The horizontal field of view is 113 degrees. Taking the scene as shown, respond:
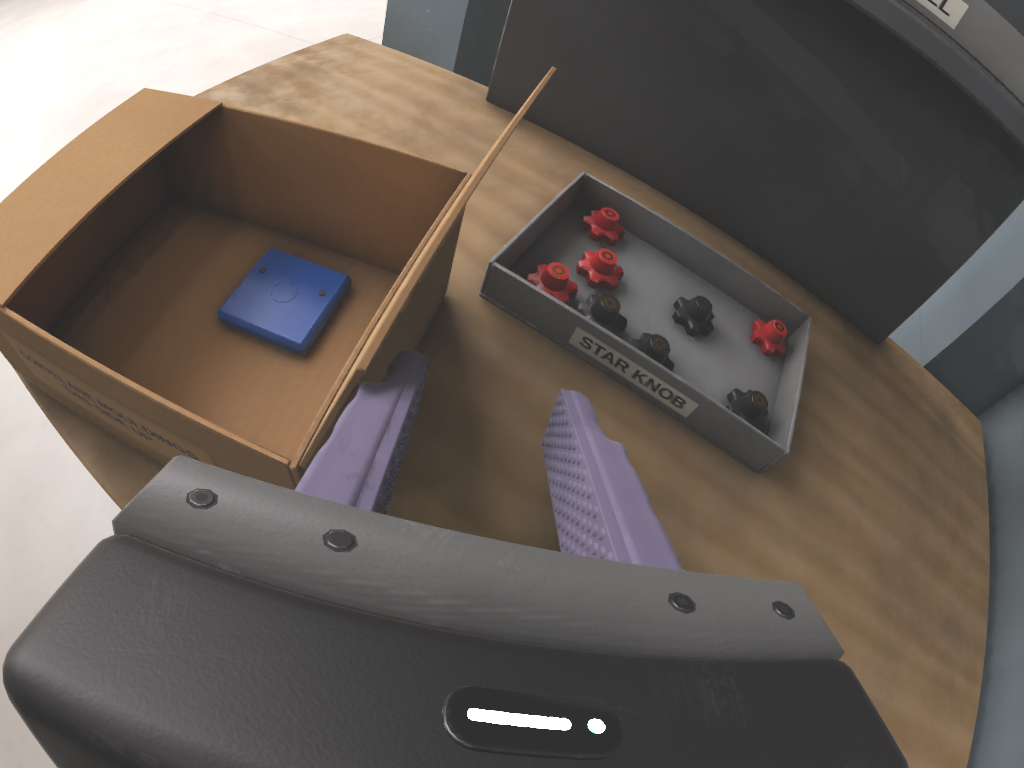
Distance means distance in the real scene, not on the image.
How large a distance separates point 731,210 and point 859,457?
0.338 m

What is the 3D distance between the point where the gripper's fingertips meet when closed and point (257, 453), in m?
0.108

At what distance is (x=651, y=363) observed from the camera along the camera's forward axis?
0.408 m

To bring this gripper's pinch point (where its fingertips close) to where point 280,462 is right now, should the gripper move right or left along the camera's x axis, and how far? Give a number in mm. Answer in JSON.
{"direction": "left", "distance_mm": 91}

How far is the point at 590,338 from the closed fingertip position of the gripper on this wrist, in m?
0.253

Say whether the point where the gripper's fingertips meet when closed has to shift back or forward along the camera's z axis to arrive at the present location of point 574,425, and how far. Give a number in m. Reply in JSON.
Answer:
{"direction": "back", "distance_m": 0.030}

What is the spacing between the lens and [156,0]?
2.397m

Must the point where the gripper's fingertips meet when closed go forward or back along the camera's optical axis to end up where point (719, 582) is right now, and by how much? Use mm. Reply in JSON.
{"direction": "back", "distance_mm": 107}

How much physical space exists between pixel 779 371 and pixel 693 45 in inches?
14.79

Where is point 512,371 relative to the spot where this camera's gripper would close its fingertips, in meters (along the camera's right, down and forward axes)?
(0.009, -0.017, 0.239)

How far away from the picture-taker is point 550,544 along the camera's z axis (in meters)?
0.353

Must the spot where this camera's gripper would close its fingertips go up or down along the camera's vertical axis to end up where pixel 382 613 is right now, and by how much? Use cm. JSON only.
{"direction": "down", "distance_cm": 2.1}

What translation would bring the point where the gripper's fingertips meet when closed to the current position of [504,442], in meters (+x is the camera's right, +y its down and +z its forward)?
(0.003, 0.037, 0.202)

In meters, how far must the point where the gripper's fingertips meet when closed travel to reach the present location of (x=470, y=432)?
0.203

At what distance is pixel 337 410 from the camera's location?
15.4 centimetres

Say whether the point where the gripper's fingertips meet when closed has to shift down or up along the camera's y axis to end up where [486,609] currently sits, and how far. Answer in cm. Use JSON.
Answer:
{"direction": "down", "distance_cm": 2.2}

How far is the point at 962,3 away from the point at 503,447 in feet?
1.512

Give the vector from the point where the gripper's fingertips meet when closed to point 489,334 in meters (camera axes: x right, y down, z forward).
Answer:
(-0.010, -0.048, 0.253)

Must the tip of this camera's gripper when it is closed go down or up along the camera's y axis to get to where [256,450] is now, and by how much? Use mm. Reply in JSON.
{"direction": "down", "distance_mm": 23}

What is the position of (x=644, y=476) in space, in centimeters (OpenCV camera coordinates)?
(10.5, 7.4, 40.1)
